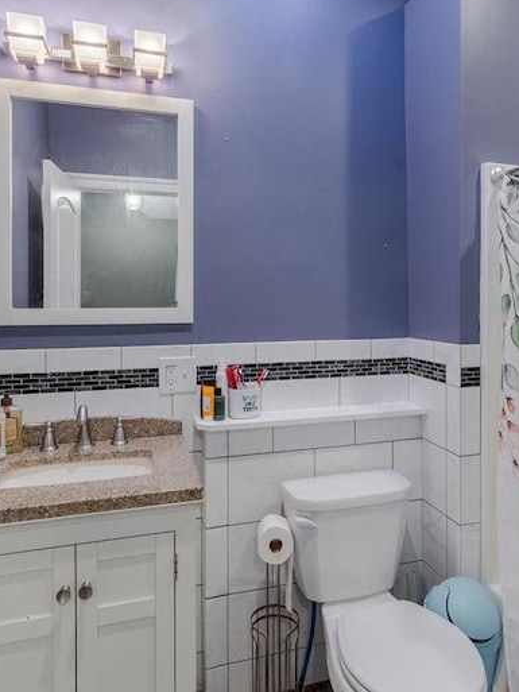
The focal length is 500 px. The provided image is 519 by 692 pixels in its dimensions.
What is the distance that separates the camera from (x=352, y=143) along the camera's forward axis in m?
1.83

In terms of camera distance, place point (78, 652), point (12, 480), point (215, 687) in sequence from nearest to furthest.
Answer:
point (78, 652) → point (12, 480) → point (215, 687)

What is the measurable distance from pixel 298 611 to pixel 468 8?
213cm

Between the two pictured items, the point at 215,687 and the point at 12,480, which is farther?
the point at 215,687

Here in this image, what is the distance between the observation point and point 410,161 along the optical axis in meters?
1.86

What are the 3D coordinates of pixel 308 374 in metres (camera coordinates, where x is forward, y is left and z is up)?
(1.85, -0.18, -0.09)

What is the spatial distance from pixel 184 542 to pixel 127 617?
205 millimetres

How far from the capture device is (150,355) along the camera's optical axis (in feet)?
5.62

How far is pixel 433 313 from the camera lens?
1780 millimetres

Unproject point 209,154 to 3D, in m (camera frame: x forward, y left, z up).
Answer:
(1.70, 0.17, 0.67)

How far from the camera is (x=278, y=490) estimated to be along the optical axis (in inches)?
69.3

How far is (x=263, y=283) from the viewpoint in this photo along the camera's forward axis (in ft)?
5.89

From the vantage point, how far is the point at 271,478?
1.75 m

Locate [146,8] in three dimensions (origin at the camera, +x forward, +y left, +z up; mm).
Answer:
(1626, 383, 1150)

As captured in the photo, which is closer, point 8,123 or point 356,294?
point 8,123

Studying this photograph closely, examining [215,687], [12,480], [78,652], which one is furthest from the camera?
[215,687]

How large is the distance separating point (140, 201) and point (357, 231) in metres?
0.80

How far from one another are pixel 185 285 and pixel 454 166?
999 mm

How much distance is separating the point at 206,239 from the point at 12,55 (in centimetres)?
81

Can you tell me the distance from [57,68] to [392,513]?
5.87 ft

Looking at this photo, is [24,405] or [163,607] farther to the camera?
[24,405]

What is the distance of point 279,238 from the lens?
5.89 ft

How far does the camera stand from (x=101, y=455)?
1.59 m
